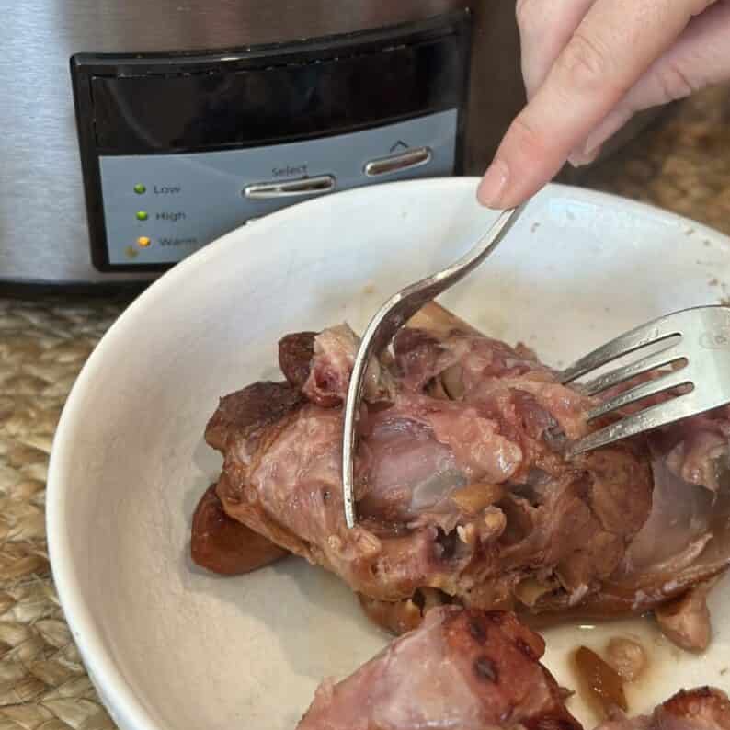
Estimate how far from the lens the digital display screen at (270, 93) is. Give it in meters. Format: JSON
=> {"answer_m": 0.572}
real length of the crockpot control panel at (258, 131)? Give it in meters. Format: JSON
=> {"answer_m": 0.116}
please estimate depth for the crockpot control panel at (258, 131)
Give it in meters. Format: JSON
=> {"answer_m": 0.582}
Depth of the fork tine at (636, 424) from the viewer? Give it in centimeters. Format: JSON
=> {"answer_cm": 53.8}
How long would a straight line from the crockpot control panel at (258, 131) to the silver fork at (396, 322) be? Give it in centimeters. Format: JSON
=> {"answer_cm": 7.4}
